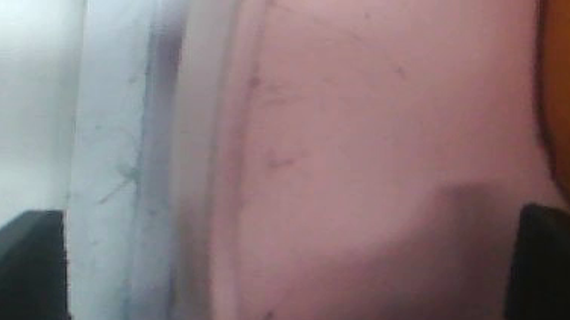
Give the end-effector-frame move to the shallow pink plate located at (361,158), all three parts. Use inches. Reply in plain English.
Answer:
0.5 in to the right, 0.4 in up and 0.6 in forward from the fingertips.
